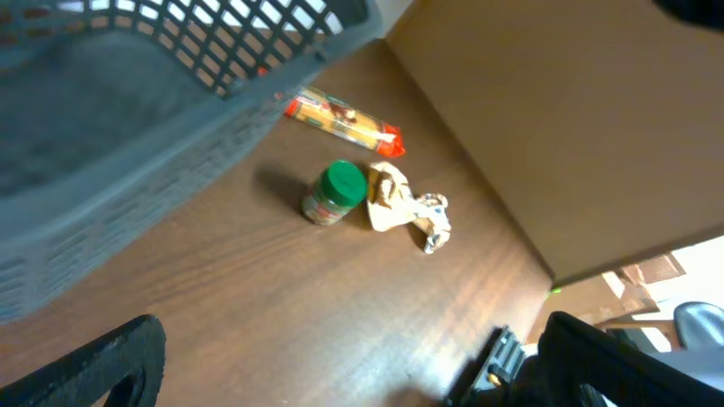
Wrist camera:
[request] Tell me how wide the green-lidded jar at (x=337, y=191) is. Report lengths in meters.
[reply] 0.061 m
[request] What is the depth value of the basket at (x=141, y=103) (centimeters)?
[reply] I'd say 44.8 cm.
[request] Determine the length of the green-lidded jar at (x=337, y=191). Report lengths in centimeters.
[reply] Roughly 10.1 cm at its longest.
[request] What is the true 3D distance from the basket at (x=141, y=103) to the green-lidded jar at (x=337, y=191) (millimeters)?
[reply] About 265 mm apart.
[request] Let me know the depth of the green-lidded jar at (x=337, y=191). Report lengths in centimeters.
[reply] Somewhere near 49.8 cm.
